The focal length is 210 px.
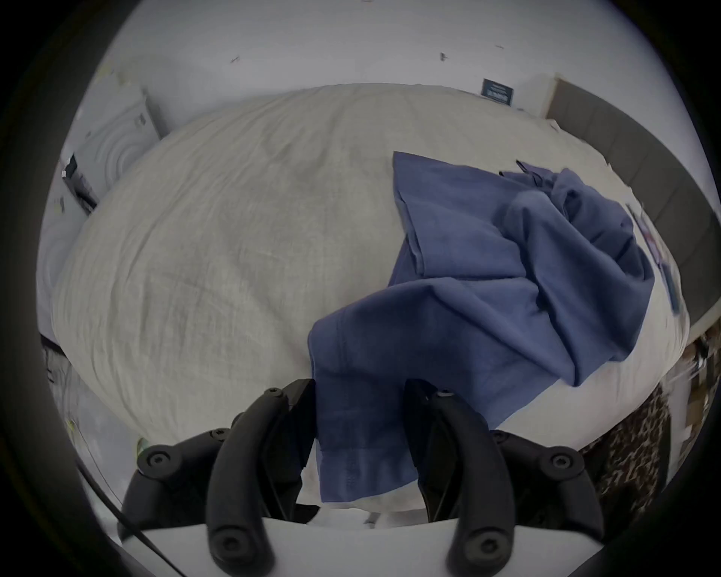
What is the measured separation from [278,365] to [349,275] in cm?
7.5

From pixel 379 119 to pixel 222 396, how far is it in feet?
1.382

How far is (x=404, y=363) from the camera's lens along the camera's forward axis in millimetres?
141

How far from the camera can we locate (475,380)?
0.137m

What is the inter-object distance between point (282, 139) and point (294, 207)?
185 millimetres

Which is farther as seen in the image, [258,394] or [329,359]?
[329,359]

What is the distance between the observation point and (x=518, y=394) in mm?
129

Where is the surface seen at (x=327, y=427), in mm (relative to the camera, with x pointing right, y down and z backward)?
(-23, 94, -124)

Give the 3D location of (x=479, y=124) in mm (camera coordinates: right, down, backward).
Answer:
(250, -348, -313)

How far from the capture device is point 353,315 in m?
0.146

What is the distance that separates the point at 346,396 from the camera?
13.2cm

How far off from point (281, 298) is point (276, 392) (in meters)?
0.064

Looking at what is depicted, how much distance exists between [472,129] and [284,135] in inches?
13.28

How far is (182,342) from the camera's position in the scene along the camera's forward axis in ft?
0.403

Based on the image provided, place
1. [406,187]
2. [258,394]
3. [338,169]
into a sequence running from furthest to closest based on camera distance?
[338,169], [406,187], [258,394]

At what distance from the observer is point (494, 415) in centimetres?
12.7

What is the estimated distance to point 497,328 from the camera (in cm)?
14.4

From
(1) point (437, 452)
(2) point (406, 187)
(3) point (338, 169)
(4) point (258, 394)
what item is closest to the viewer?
(1) point (437, 452)

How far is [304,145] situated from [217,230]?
0.169 metres

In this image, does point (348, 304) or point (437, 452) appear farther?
point (348, 304)

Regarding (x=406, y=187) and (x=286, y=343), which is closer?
(x=286, y=343)

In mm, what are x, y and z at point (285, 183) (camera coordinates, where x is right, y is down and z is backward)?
(-80, -112, -199)

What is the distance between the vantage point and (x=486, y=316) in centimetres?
14.6
